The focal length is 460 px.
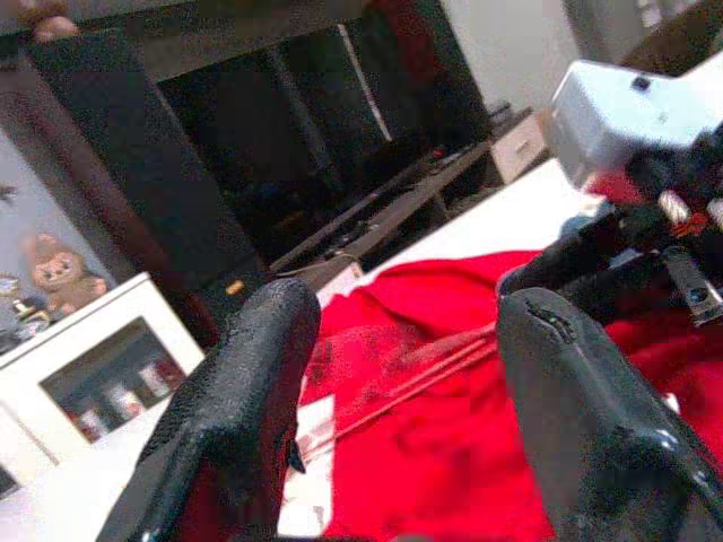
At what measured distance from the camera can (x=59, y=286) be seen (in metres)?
1.24

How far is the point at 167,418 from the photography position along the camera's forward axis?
6.2 centimetres

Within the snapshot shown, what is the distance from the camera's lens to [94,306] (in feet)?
3.40

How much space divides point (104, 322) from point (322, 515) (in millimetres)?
940

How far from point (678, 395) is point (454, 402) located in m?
0.14

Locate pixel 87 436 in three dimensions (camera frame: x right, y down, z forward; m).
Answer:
(-0.618, 0.361, 1.006)

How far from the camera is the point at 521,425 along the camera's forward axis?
9.3cm

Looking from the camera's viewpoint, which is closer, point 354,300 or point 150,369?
point 354,300

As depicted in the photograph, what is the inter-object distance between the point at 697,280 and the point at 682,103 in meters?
0.08

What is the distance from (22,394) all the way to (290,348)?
1121mm

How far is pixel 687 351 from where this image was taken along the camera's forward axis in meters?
0.22

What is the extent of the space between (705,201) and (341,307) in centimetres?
39.3

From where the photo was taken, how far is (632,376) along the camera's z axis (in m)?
0.07

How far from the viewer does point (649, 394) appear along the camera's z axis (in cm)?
6.4

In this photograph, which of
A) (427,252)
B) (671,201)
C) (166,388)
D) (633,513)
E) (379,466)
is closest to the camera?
(633,513)

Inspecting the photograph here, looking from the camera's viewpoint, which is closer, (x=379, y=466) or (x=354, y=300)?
(x=379, y=466)

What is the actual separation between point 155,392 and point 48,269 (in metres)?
0.47

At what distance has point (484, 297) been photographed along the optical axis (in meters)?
0.42

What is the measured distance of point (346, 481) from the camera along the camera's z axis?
30.8 centimetres

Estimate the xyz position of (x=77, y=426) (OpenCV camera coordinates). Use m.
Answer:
(-0.630, 0.333, 0.990)

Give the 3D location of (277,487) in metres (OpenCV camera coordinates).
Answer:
(-0.014, 0.034, 0.073)

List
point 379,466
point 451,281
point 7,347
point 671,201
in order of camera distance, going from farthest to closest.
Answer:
point 7,347, point 451,281, point 379,466, point 671,201

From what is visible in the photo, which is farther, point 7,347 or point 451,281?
point 7,347
